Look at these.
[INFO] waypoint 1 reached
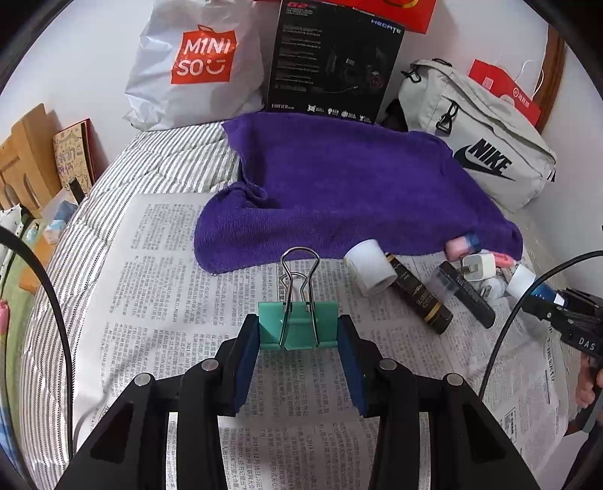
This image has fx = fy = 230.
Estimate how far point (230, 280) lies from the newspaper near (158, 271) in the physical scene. 5.6 cm.
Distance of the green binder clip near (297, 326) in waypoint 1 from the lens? 12.0 cm.
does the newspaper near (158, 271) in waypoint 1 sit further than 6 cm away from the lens Yes.
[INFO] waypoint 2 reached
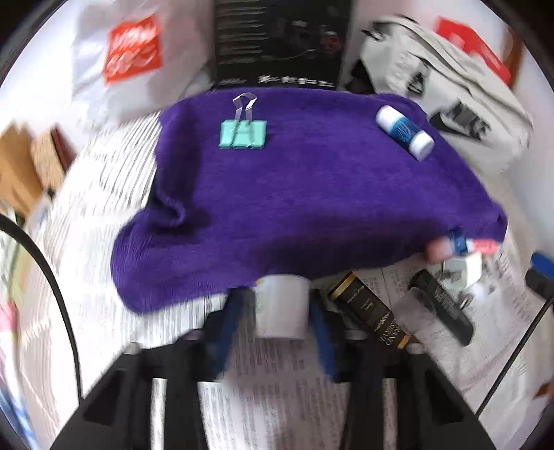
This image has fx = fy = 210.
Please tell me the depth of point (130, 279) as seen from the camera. 9.3 cm.
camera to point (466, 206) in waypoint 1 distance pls 26.6 cm.
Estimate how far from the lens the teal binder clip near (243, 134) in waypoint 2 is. 17.9 cm.
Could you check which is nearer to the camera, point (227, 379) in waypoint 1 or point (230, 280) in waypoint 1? Point (227, 379) in waypoint 1.
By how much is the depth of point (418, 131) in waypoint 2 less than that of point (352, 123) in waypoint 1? 10.0 cm.
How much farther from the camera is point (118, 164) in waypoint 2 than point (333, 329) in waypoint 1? 6.5 cm.
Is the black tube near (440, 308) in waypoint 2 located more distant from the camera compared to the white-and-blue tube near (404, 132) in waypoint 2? No.
